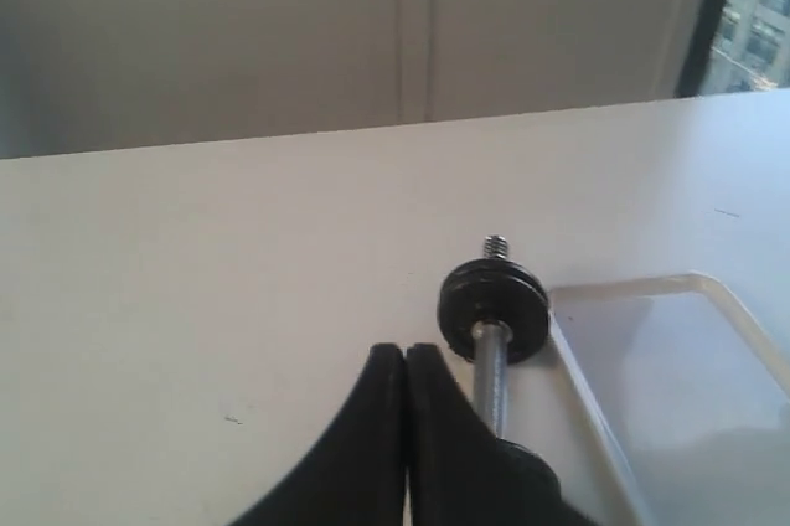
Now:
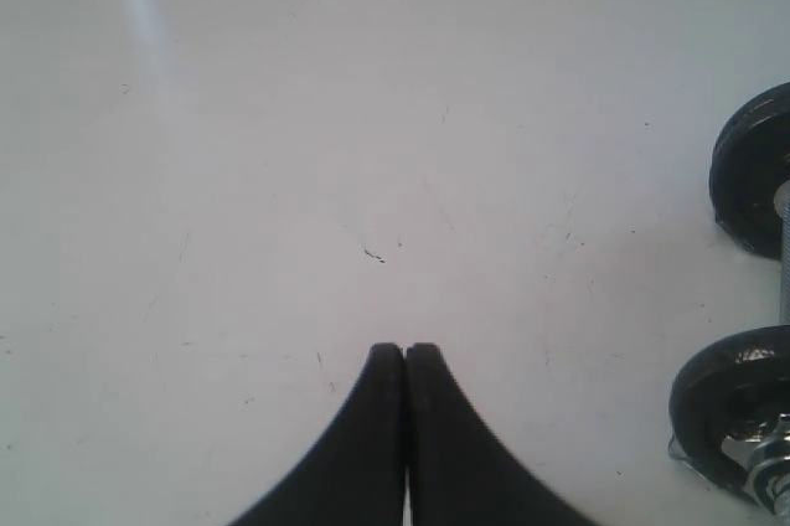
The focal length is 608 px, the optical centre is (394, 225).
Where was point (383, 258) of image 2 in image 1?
[240, 420]
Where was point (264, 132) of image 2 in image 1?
[130, 332]
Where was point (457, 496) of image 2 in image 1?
on the gripper
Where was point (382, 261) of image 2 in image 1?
[239, 423]
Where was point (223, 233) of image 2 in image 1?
[113, 429]
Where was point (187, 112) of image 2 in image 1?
[63, 325]
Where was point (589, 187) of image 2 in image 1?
[371, 334]
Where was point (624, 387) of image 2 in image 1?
hidden
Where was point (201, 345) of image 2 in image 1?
[113, 521]
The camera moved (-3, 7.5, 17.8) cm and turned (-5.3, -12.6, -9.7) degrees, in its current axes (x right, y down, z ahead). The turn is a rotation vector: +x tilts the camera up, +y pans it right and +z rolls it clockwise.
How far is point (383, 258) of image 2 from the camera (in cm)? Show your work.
In image 1: (240, 420)
Lens distortion: small
Corrected for the turn = (240, 420) rotated by (5.3, 12.6, 9.7) degrees = (354, 338)
Disparity in y = 338 - 258 = 80 px
Pixels from centre = 338 - 225 = 113 px
Depth = (focal length * move down - pixels from centre * move ahead) / disparity = (608 * 7.5 - 113 * 17.8) / 80 = (4560 - 2011.4) / 80 = 2548.6 / 80 = 31.9 cm
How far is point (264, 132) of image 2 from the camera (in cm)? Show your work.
In image 1: (130, 332)
Lens distortion: small
Corrected for the turn = (130, 332) rotated by (5.3, 12.6, 9.7) degrees = (270, 238)
Disparity in y = 238 - 132 = 106 px
Pixels from centre = 238 - 225 = 13 px
Depth = (focal length * move down - pixels from centre * move ahead) / disparity = (608 * 7.5 - 13 * 17.8) / 106 = (4560 - 231.4) / 106 = 4328.6 / 106 = 40.8 cm
